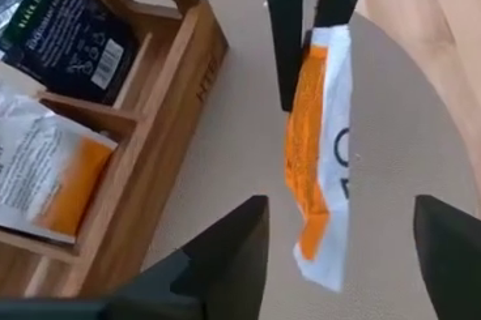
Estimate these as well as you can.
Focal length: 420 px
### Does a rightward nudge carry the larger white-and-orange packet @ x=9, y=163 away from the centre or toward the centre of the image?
toward the centre

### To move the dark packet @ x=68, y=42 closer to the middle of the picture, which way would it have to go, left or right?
right

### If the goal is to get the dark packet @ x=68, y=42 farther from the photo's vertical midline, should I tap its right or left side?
right

